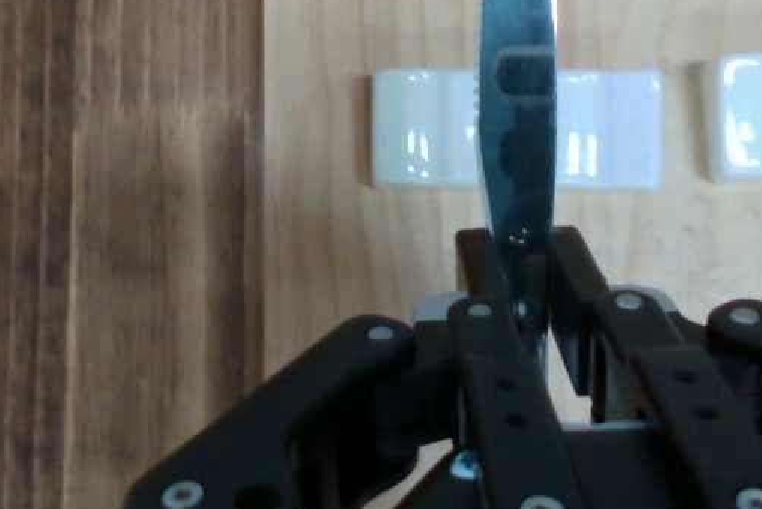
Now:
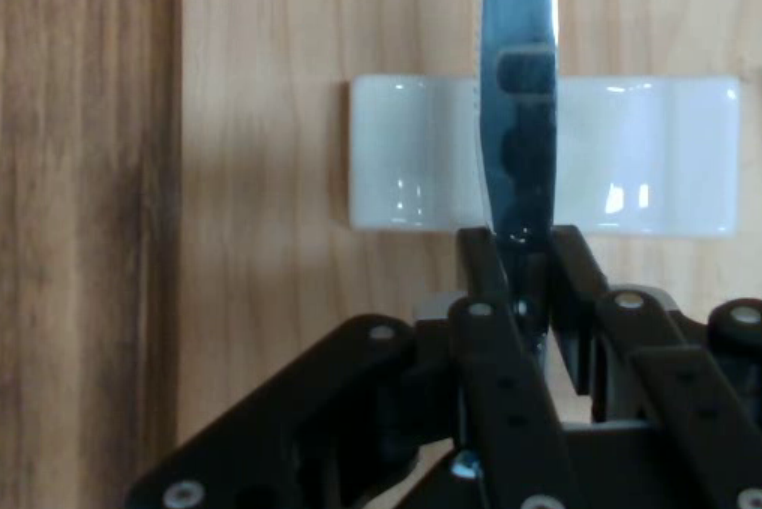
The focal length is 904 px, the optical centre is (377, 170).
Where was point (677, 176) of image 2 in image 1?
[617, 143]
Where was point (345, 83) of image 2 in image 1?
[368, 76]
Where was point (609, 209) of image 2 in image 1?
[568, 170]
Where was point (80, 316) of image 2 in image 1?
[204, 217]
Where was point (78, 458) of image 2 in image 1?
[205, 309]
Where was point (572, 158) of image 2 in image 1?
hidden
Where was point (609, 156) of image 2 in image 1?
[567, 129]
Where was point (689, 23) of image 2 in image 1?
[628, 31]
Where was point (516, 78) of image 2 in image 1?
moved
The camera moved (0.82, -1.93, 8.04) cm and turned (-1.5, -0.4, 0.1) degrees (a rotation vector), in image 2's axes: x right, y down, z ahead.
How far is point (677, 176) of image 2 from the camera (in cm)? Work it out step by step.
Same point in image 1: (617, 143)
Lens distortion: small
Corrected for the turn = (617, 143) rotated by (1.5, 0.4, -0.1) degrees = (624, 119)
Disparity in y = 119 - 176 = -57 px
Pixels from centre = 119 - 170 = -51 px
Depth = (focal length * move down - pixels from centre * move ahead) / disparity = (904 * (-1.93) - (-51) * 8.04) / (-57) = (-1744.72 - (-410.04)) / (-57) = -1334.68 / (-57) = 23.4 cm
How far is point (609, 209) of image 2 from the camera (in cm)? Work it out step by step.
Same point in image 1: (568, 170)
Lens distortion: small
Corrected for the turn = (568, 170) rotated by (1.5, 0.4, -0.1) degrees = (575, 146)
Disparity in y = 146 - 209 = -63 px
Pixels from centre = 146 - 170 = -24 px
Depth = (focal length * move down - pixels from centre * move ahead) / disparity = (904 * (-1.93) - (-24) * 8.04) / (-63) = (-1744.72 - (-192.96)) / (-63) = -1551.76 / (-63) = 24.6 cm
